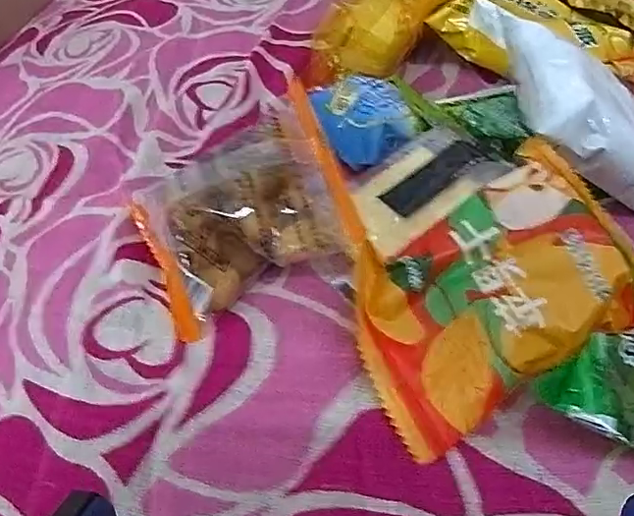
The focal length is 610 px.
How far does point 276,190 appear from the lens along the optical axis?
199 millimetres

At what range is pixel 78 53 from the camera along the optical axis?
0.36 m

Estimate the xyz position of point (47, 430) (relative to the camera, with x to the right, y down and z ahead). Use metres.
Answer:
(-0.088, 0.053, 0.176)

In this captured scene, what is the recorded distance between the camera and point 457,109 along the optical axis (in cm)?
24.6

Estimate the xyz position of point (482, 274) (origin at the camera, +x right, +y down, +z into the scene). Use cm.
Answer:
(4.8, 0.5, 17.2)

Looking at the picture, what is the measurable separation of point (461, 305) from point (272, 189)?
73 mm

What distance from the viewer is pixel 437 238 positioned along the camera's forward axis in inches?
7.17

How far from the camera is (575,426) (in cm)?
16.1

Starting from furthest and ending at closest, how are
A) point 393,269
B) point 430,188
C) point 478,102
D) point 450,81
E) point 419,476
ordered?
point 450,81
point 478,102
point 430,188
point 393,269
point 419,476

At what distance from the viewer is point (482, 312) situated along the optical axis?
167 mm

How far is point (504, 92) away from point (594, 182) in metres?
0.06

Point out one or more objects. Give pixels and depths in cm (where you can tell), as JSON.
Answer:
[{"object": "orange chip bag", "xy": [496, 308], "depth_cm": 16.6}, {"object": "clear cookie bag", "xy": [236, 219]}]

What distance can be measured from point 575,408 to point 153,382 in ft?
0.42

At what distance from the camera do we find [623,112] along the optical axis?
19.9 centimetres

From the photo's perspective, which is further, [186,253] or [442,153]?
[442,153]

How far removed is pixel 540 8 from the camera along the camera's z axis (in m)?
0.28

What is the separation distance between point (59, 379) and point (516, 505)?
0.495 ft

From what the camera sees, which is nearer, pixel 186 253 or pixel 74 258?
pixel 186 253
